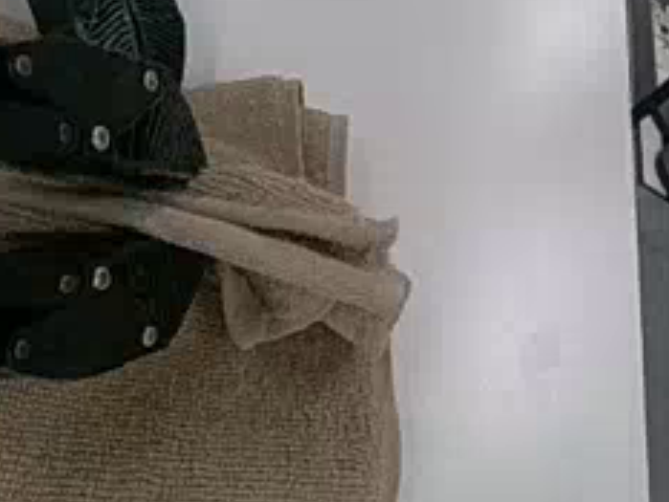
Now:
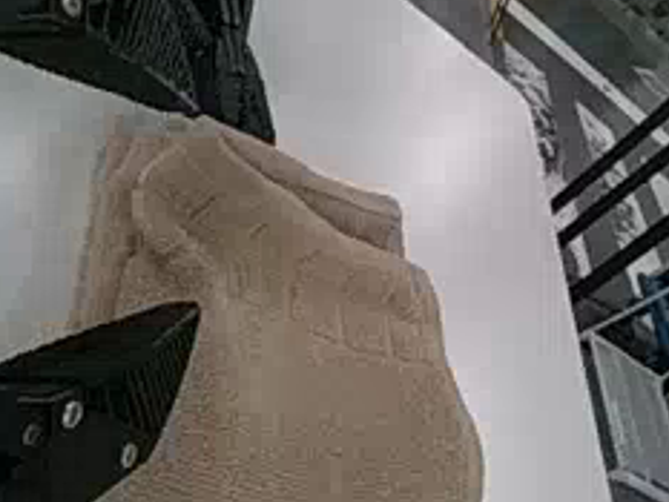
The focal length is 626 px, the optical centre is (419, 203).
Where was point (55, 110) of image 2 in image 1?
out of view
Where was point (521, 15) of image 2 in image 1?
out of view
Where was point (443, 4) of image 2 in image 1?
out of view
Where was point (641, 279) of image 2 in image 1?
out of view
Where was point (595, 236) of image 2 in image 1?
out of view
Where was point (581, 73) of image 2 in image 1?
out of view
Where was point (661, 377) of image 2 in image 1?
out of view
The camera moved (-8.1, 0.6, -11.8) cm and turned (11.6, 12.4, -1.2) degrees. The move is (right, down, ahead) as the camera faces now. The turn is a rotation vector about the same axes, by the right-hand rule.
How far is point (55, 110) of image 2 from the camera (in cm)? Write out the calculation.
Match in image 1: out of view, so can't triangulate
Estimated depth ≈ 33.6 cm
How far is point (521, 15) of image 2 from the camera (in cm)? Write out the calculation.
Match in image 1: out of view, so can't triangulate
Estimated depth ≈ 522.7 cm
